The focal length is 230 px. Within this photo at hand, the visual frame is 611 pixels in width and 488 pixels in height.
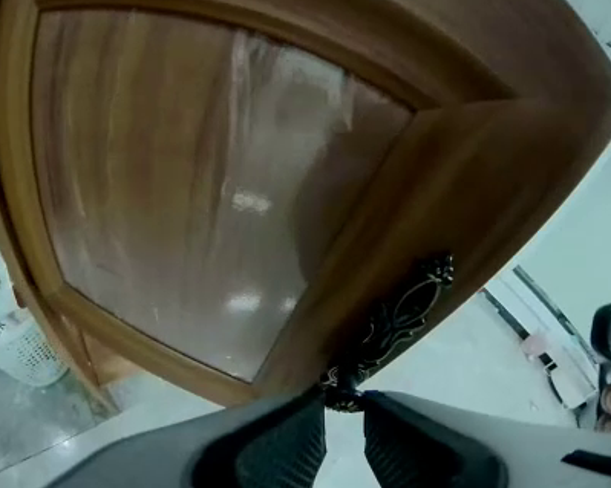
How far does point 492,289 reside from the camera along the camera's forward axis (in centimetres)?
178.4

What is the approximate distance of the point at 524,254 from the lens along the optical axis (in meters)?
1.657

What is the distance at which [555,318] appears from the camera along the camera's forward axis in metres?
1.420

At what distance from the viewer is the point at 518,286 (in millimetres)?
1683
